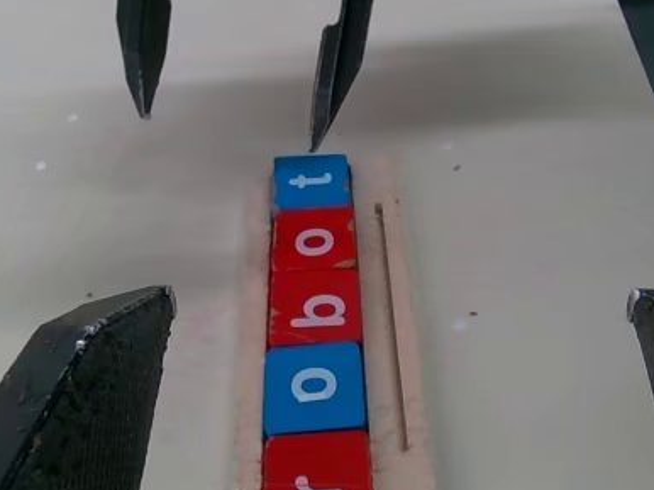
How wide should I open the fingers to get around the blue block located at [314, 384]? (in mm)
30 mm.
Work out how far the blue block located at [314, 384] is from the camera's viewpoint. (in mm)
208 mm.
